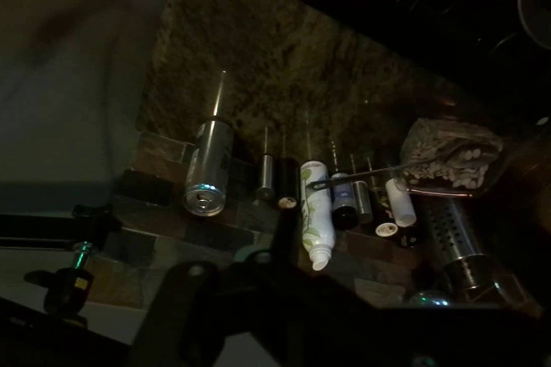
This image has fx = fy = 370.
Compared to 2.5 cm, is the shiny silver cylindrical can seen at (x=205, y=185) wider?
yes
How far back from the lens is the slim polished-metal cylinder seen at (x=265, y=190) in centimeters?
61.0 cm
